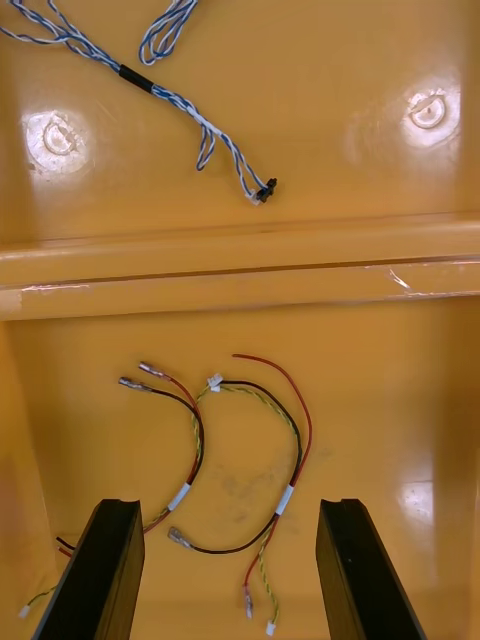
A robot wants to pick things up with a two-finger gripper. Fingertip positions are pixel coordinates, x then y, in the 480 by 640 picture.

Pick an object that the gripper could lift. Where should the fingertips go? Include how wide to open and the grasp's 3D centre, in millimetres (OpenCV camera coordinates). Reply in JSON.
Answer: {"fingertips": [[178, 143], [217, 91]], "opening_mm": 35, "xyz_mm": [-19, -111, 216]}

